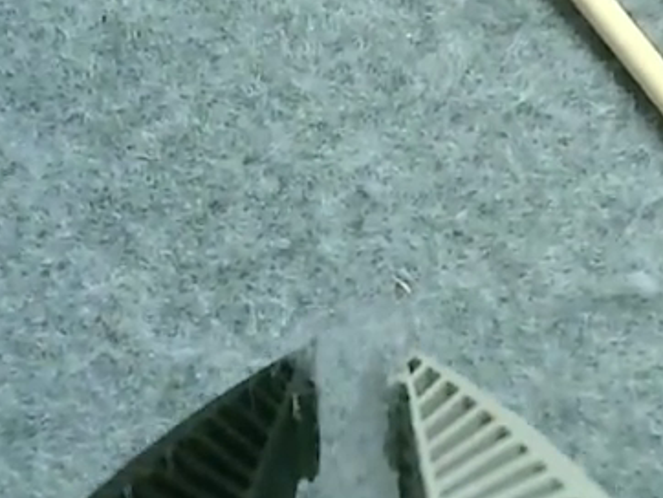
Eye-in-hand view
### Compare the depth of the spot at (466, 418) and the spot at (213, 213); which is closer to the camera? Answer in a sentence.
I'd say the spot at (466, 418).

